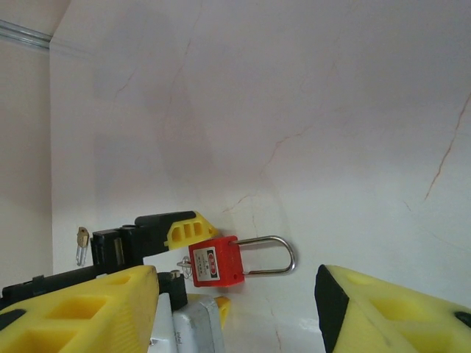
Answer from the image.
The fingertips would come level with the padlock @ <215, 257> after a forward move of 11 cm.
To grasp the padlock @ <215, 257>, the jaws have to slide left.
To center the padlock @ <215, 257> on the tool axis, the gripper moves 2 cm left and 9 cm down.
